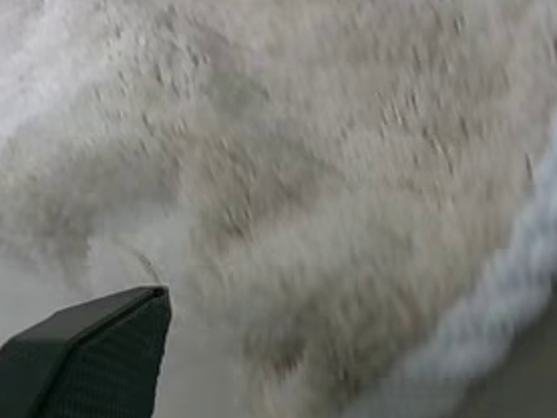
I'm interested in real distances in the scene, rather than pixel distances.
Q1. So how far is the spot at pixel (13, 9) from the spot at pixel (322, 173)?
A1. about 4.4 inches

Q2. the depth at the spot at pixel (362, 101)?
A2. about 5.4 inches

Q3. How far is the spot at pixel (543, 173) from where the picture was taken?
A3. about 4.6 inches

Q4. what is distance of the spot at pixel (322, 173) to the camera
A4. about 5.2 inches

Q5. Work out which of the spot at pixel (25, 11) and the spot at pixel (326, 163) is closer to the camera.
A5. the spot at pixel (326, 163)

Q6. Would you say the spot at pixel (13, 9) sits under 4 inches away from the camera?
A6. no

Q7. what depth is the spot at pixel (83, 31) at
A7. about 7.1 inches

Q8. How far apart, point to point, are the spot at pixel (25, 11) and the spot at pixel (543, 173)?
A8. about 5.5 inches

